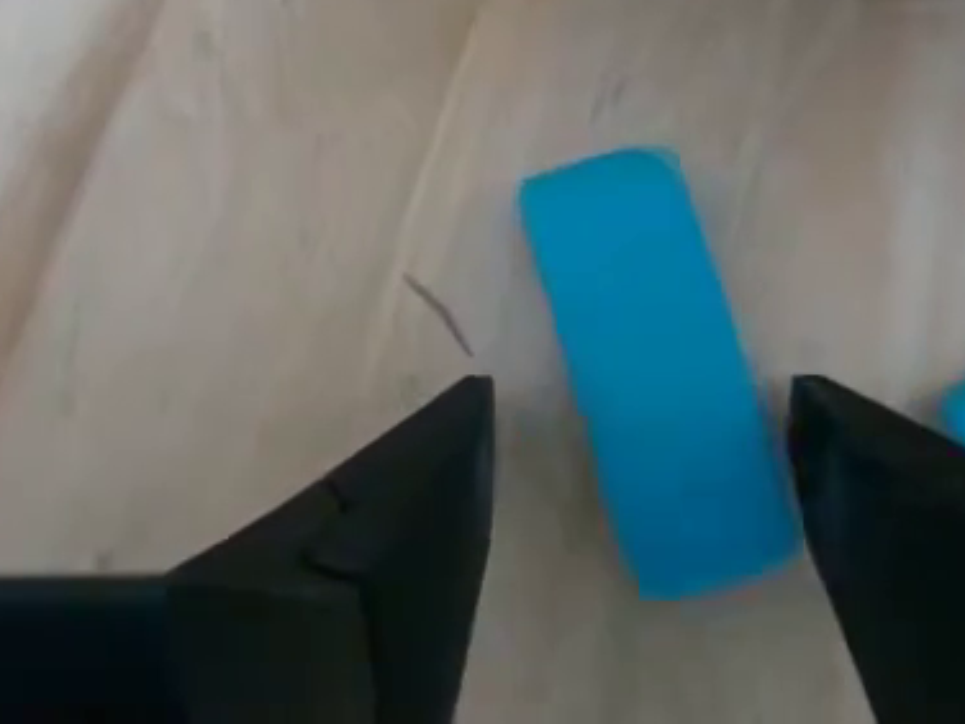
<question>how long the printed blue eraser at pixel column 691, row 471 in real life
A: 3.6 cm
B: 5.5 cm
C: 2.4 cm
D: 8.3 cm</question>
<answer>B</answer>
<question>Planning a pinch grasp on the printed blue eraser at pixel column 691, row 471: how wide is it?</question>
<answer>2.1 cm</answer>
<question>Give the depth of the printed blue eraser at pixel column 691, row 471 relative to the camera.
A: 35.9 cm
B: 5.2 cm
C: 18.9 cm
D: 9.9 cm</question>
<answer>D</answer>
